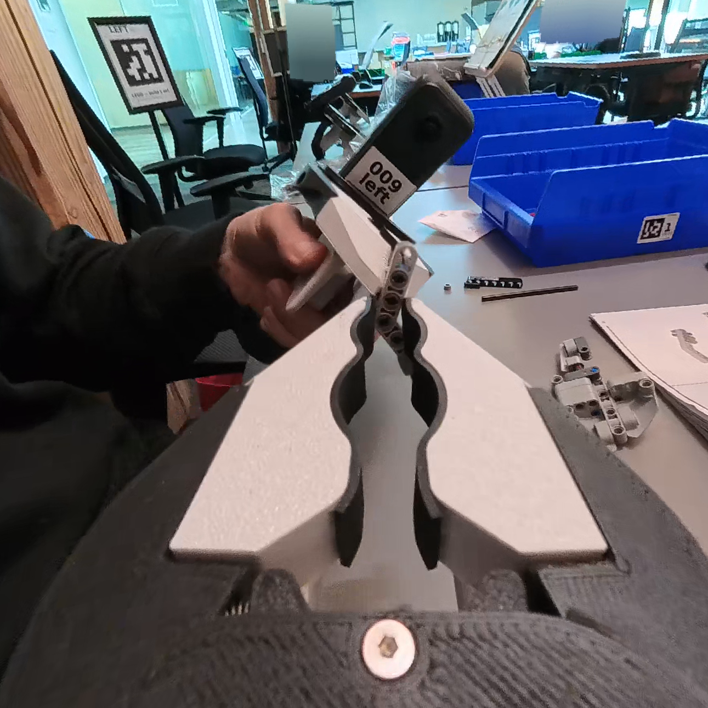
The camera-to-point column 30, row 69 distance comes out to 67.0cm.
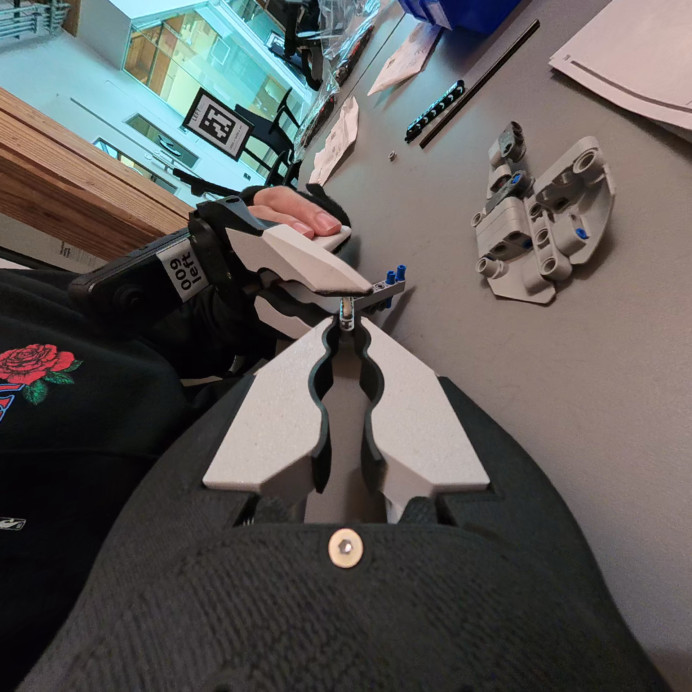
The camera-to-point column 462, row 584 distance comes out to 4.5cm.
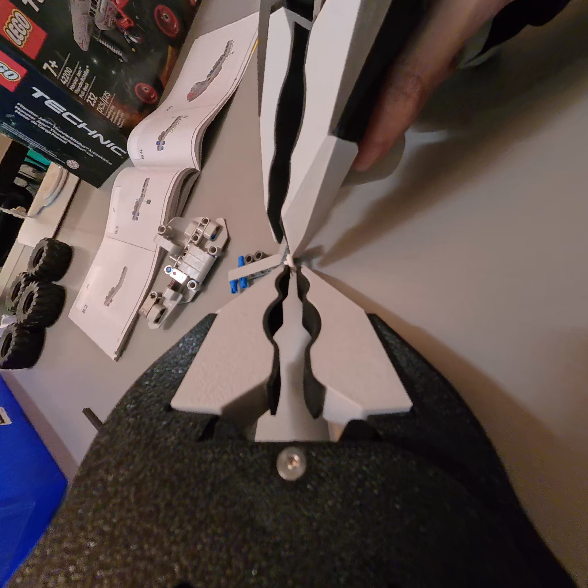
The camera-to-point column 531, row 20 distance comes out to 10.4cm.
